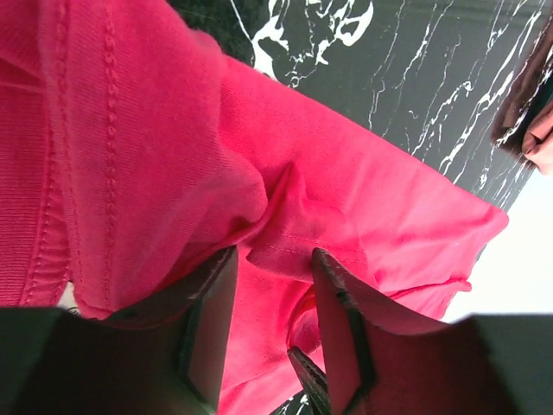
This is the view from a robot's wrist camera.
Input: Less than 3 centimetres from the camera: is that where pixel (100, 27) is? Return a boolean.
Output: false
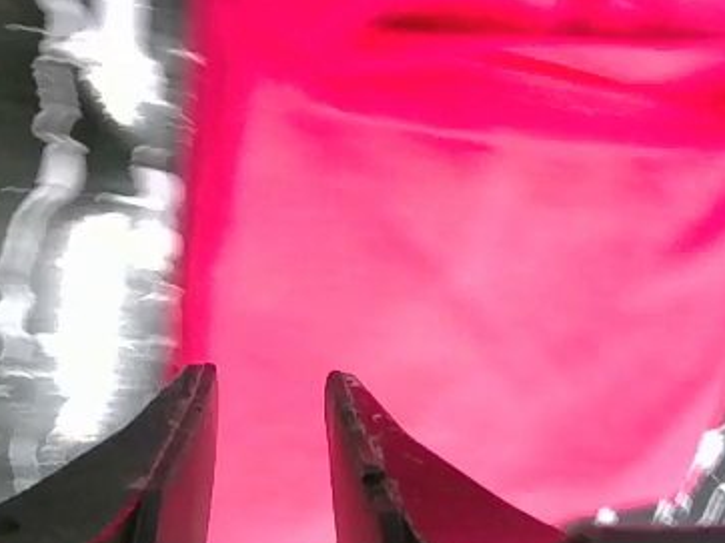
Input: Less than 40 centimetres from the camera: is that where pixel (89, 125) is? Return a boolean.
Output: true
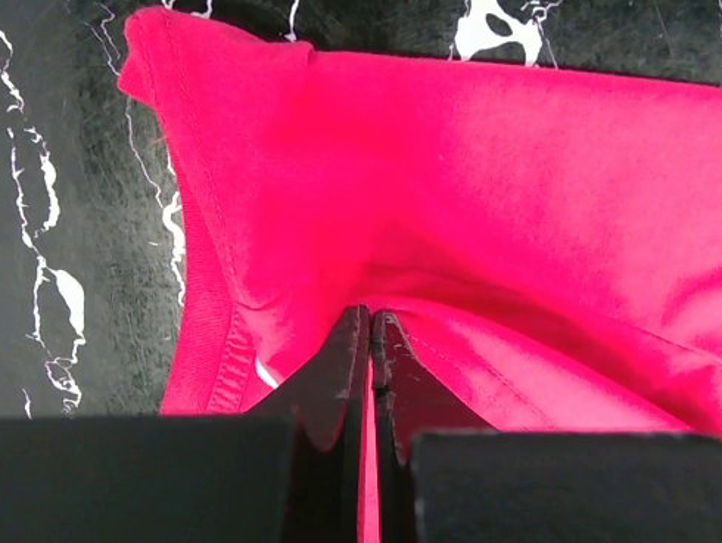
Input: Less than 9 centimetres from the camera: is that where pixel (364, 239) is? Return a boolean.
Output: false
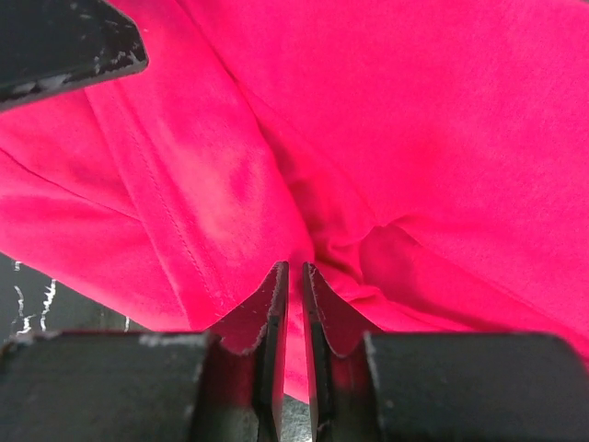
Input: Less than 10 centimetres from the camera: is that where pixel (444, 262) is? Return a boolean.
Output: false
